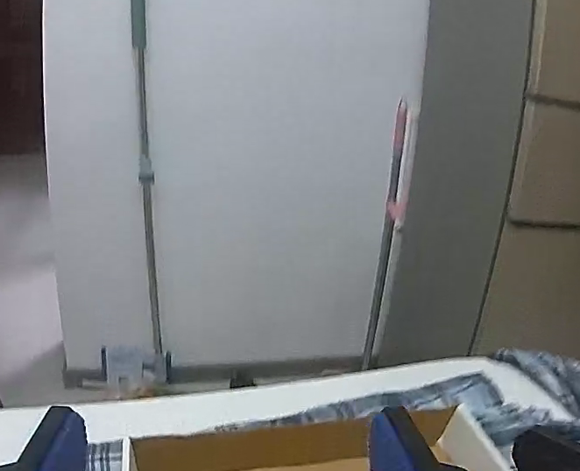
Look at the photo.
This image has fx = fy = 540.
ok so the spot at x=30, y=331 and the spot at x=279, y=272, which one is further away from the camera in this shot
The spot at x=30, y=331

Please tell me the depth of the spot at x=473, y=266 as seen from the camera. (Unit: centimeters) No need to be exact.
116 centimeters

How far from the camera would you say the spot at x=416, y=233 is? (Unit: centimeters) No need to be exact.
144 centimeters

